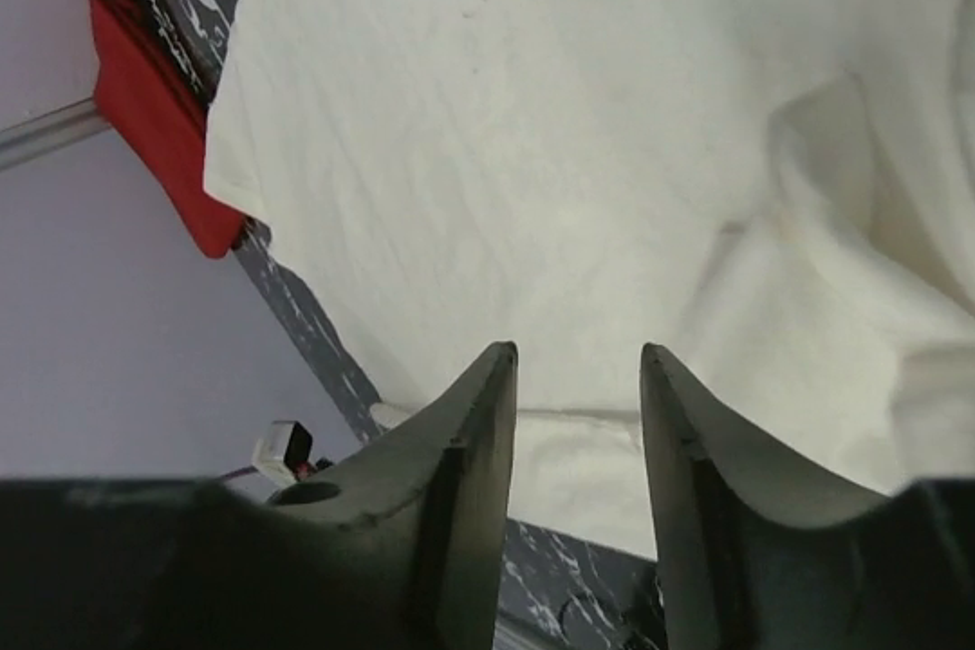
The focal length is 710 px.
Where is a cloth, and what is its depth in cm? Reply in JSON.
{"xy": [141, 94], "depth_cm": 63.0}
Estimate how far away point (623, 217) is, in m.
0.269
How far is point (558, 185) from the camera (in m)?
0.286
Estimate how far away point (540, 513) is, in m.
0.482
